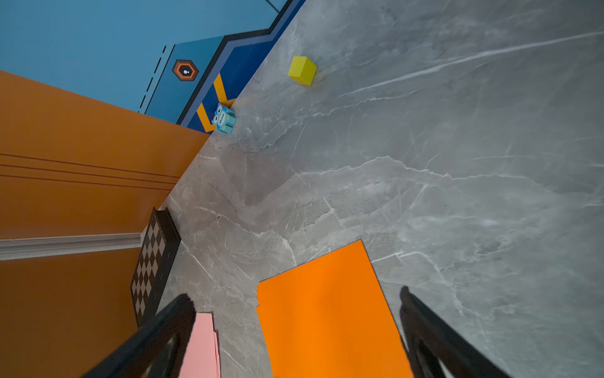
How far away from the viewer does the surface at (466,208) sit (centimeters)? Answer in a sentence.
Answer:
Measured from the camera, the surface at (466,208) is 20.4 centimeters away.
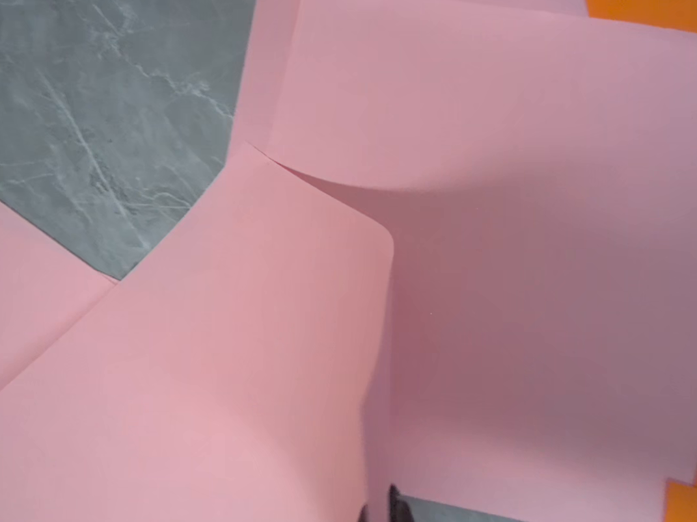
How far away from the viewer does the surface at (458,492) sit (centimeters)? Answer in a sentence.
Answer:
Measured from the camera, the surface at (458,492) is 16.8 centimeters away.
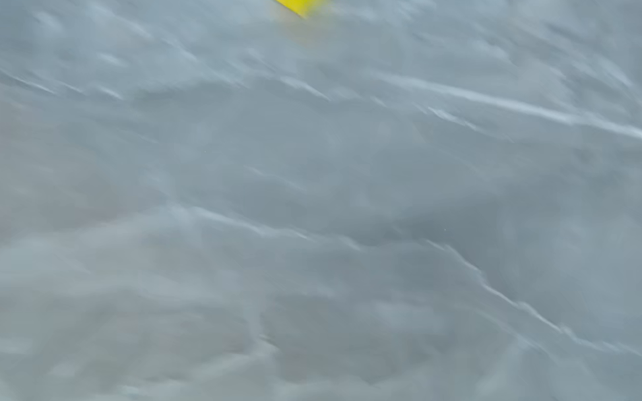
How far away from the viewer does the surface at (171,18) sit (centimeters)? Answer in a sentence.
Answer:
Measured from the camera, the surface at (171,18) is 31.2 centimeters away.
